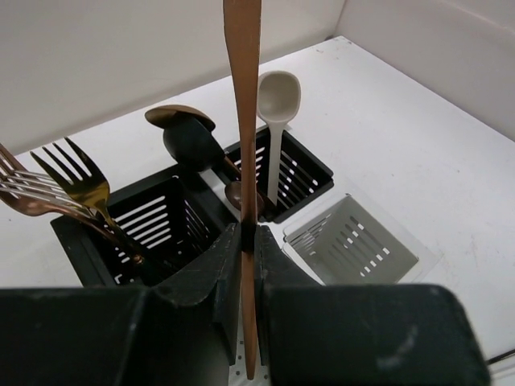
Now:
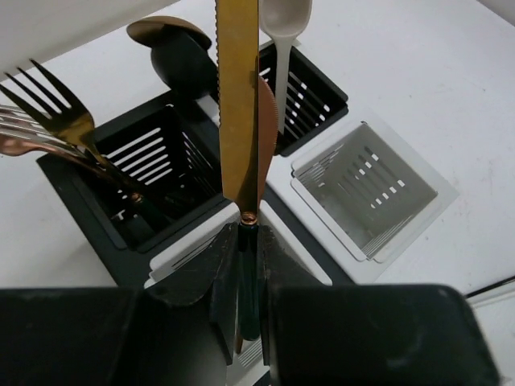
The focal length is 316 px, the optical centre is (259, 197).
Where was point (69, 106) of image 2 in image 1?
[90, 175]
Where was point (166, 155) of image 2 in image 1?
[168, 222]
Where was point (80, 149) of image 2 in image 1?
[92, 211]
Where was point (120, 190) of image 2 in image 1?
[122, 253]
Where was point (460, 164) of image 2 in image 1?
[444, 236]
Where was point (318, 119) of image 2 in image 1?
[307, 192]
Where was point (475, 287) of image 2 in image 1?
hidden
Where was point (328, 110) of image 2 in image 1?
[316, 184]
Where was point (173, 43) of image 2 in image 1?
[183, 126]
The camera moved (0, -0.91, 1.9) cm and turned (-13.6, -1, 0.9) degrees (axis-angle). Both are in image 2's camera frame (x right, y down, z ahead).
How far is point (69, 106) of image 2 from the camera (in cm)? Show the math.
Match in image 1: (90, 175)
Lens distortion: small
Corrected for the turn = (90, 175) rotated by (13.6, 1, -0.9) degrees = (89, 100)
Disparity in x = 89 - 69 = 20 px
Pixels from centre = 89 - 259 = -170 px
Depth = (focal length * move right - pixels from centre * move ahead) / disparity = (316 * 0 - (-170) * 1.9) / 20 = (0 - (-323)) / 20 = 323 / 20 = 16.1 cm
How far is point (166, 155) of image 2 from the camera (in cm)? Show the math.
Match in image 1: (168, 222)
Lens distortion: small
Corrected for the turn = (168, 222) rotated by (13.6, 1, -0.9) degrees = (173, 148)
Disparity in x = 173 - 166 = 7 px, too small to triangulate
Depth ~ 26.4 cm
